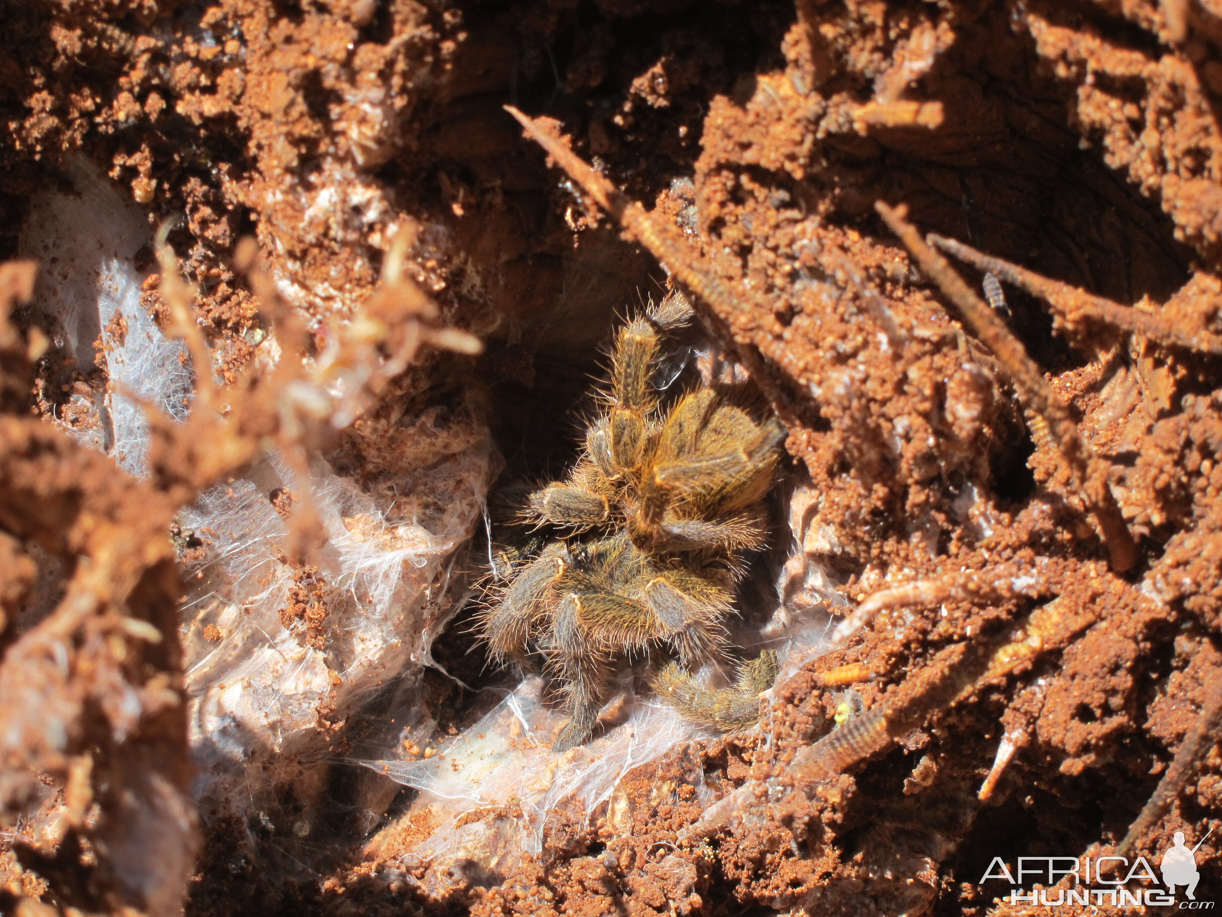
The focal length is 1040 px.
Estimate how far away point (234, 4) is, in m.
0.196
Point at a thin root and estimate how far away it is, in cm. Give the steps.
Location: (1025, 388)
Endpoints: (882, 204), (1135, 560)
Size in pixels = sqrt((1135 - 882)^2 + (560 - 204)^2) = 437 px
Real size ≈ 7.5 cm
Depth = focal length * real size / size in pixels = 1040 * 7.5 / 437 = 17.8 cm
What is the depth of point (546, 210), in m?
0.230
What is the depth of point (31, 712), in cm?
14.6
